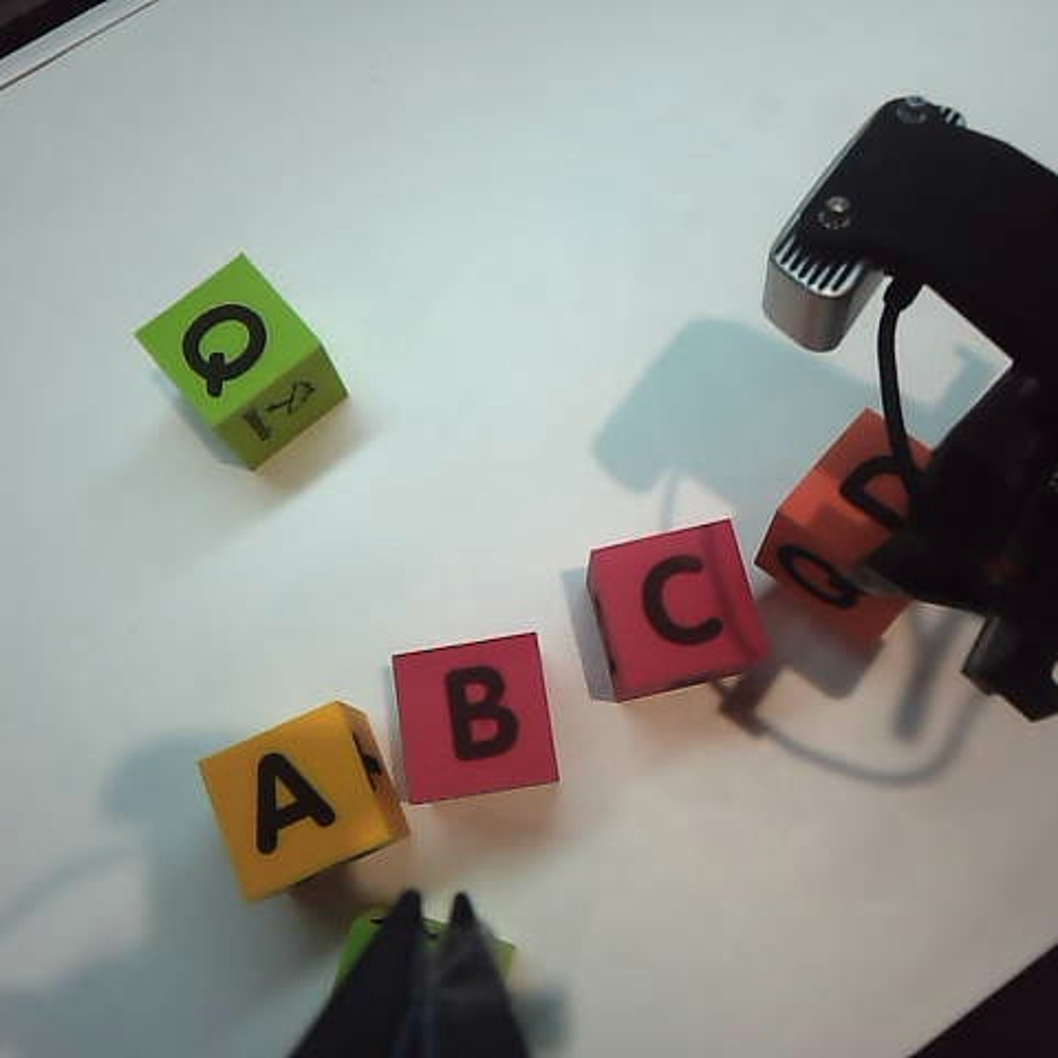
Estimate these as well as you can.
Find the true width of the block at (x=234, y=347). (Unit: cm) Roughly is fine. ~7 cm.
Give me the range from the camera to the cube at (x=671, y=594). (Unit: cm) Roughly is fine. ~35 cm.
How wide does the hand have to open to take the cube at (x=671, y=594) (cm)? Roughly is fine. ~5 cm.
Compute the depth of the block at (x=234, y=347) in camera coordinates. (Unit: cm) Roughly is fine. ~38 cm.
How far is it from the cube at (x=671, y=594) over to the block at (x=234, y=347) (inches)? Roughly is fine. ~7 in.
